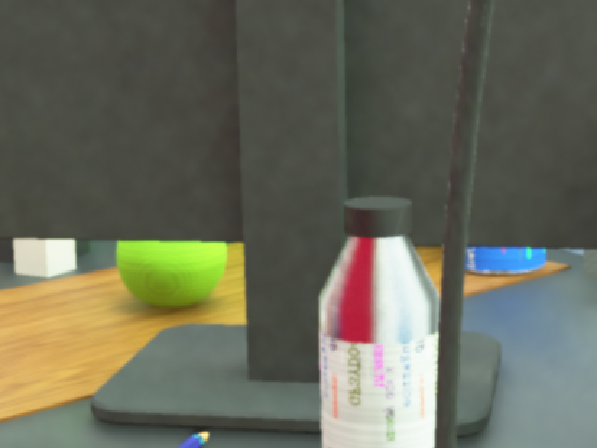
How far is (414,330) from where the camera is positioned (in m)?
0.591

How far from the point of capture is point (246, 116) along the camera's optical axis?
29.29 inches

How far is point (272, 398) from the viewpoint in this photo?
2.440 ft

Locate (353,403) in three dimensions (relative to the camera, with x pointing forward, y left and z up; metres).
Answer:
(0.597, -0.024, -0.079)

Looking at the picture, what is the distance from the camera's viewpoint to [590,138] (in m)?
0.736

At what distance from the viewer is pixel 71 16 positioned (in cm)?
78.0

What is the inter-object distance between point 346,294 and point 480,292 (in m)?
0.425

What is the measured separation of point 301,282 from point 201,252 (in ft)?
0.661

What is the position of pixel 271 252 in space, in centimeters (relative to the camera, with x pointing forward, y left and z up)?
(75.7, 1.5, -1.6)

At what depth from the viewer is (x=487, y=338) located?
2.768 ft

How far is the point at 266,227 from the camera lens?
0.754 meters

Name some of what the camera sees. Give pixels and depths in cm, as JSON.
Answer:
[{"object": "bottle", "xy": [378, 370], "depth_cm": 59.1}, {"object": "monitor", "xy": [282, 59], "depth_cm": 73.4}, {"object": "block", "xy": [44, 256], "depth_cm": 108.3}]

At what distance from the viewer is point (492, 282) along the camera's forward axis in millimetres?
1023
